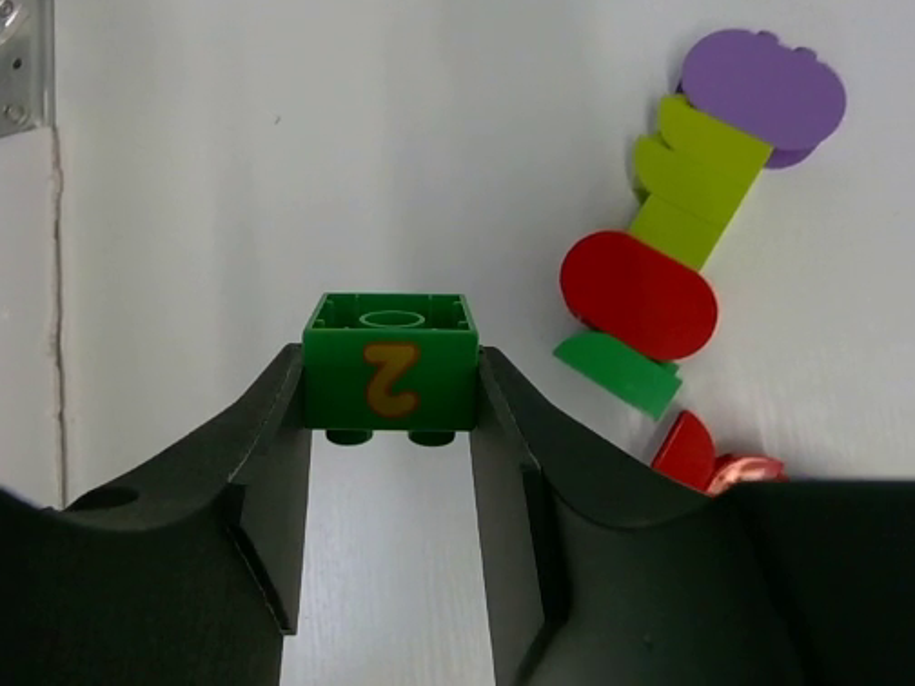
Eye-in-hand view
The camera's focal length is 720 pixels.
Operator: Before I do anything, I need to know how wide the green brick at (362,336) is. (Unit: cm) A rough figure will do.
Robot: roughly 3 centimetres
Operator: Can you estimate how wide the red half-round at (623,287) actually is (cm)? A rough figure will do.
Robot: roughly 4 centimetres
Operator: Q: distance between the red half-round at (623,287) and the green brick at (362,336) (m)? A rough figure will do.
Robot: roughly 0.18 metres
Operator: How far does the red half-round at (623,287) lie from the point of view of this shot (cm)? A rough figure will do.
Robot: roughly 28 centimetres
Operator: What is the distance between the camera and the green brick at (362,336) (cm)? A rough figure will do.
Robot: roughly 13 centimetres
